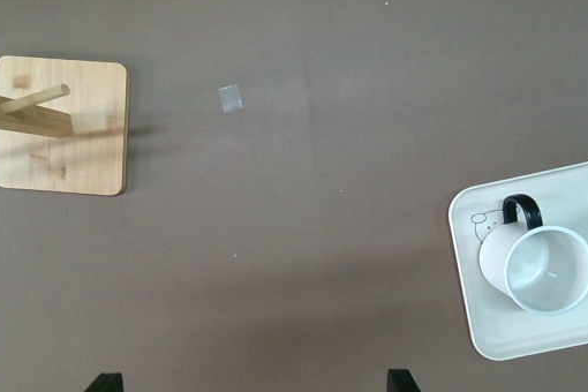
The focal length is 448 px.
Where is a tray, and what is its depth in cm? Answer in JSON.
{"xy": [472, 312], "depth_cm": 54.6}
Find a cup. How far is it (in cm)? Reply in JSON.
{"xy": [536, 265], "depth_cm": 54.1}
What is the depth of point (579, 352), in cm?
54.9
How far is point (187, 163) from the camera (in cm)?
54.9
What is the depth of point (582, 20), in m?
0.521
